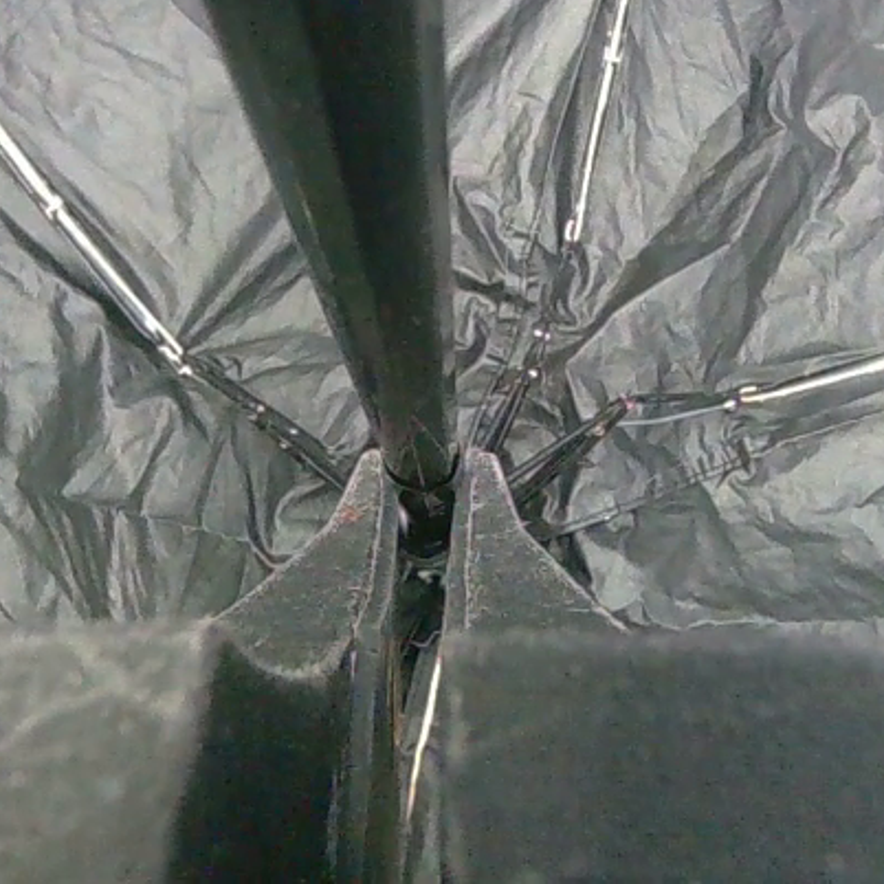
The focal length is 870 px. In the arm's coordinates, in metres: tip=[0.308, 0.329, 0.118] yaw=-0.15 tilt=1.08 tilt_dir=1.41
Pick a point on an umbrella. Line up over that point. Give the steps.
Umbrella: pixel (860, 168)
Spot straight below the gripper: (450, 504)
Gap right in the picture ≈ 0.128 m
Gap up in the picture ≈ 0.102 m
Picture right, in the arm's axes = (cos(yaw), sin(yaw)) = (cos(-0.15), sin(-0.15)) = (0.989, -0.149)
Picture up, in the arm's axes = (-sin(yaw), cos(yaw)) = (0.149, 0.989)
Move = gap right × picture right + gap up × picture up = 0.128 × (0.989, -0.149) + 0.102 × (0.149, 0.989) = (0.142, 0.082) m
New position = tip + move = (0.308, 0.329) + (0.142, 0.082) = (0.450, 0.411) m
Length of the move = √(0.142² + 0.082²) = 0.164 m
Lined up before the move (within 0.02 m)? 0.164 ≥ 0.02, so no
